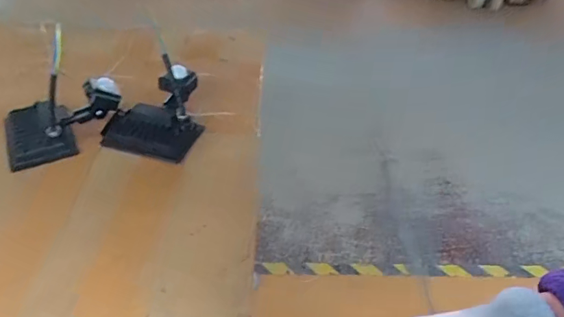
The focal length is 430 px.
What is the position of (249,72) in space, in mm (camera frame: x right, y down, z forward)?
(-53, -140, 698)

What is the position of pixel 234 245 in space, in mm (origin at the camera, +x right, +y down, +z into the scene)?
(-48, 88, 430)

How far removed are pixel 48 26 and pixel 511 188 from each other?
173.5 centimetres

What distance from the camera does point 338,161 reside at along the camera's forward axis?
166.4 centimetres

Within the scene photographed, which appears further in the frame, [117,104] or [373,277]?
[373,277]

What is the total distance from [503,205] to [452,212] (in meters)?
0.229

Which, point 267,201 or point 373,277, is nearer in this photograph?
point 373,277

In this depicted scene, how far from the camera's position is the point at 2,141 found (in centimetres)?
53.2

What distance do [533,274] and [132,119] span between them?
4.539ft

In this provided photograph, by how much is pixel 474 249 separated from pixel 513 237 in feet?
0.601

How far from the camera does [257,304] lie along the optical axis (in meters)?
1.320

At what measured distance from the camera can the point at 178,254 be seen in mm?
418

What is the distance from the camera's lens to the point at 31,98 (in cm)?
58.0

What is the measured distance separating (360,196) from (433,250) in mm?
325

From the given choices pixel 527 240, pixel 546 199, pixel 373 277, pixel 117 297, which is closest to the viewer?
pixel 117 297

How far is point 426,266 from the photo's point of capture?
141.7 centimetres

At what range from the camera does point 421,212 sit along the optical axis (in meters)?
1.609

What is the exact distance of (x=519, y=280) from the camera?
1348mm

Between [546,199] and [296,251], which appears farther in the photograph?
[546,199]

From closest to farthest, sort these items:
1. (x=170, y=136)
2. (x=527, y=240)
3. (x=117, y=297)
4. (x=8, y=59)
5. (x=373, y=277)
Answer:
(x=117, y=297) → (x=170, y=136) → (x=8, y=59) → (x=373, y=277) → (x=527, y=240)

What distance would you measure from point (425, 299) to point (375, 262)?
196 millimetres

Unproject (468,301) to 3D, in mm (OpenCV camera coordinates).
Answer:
(608, 466, 1377)

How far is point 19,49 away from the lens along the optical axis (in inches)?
26.61
